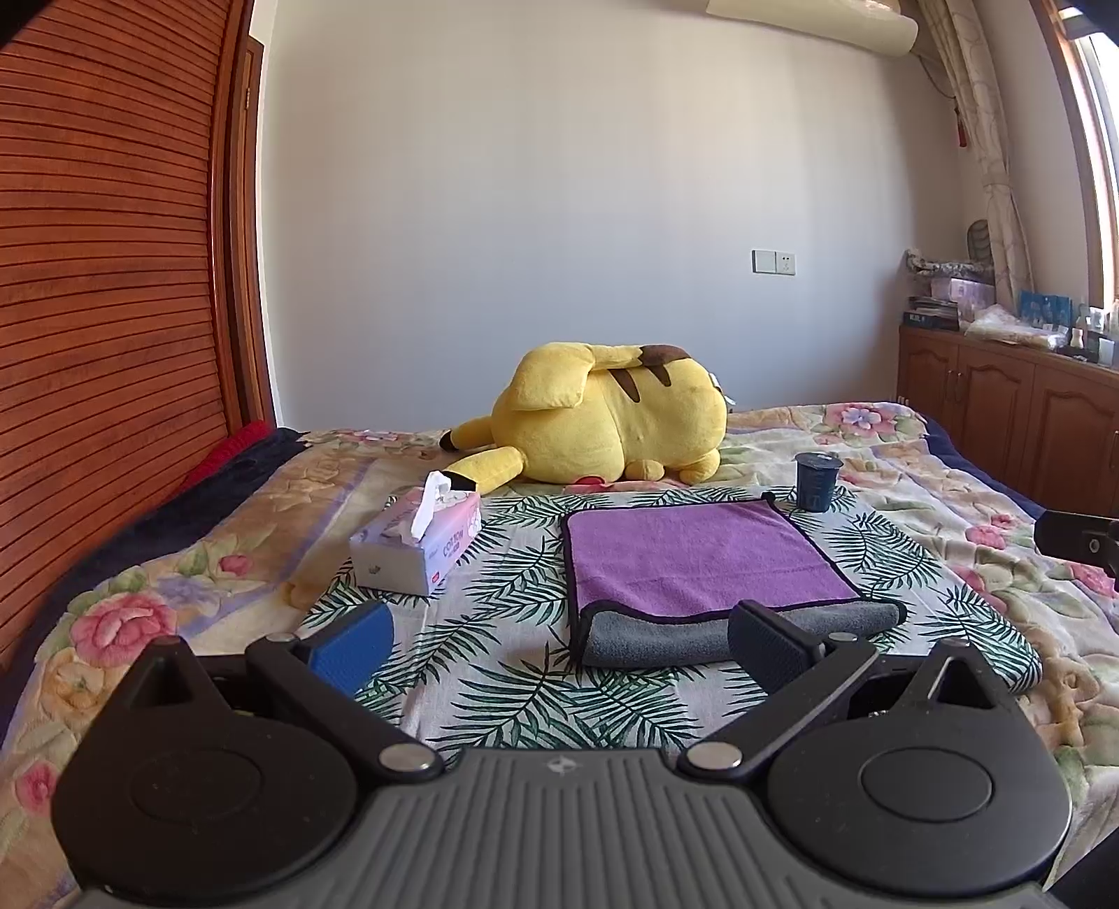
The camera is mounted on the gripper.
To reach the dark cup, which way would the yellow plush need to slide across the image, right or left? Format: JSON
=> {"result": "right"}
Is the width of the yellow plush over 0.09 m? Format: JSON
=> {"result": true}
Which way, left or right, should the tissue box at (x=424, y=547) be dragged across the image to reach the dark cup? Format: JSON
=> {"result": "right"}
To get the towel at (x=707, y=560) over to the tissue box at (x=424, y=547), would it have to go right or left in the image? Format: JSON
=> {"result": "left"}
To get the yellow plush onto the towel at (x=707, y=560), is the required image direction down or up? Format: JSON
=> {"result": "down"}
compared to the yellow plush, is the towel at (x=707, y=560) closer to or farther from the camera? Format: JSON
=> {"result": "closer"}
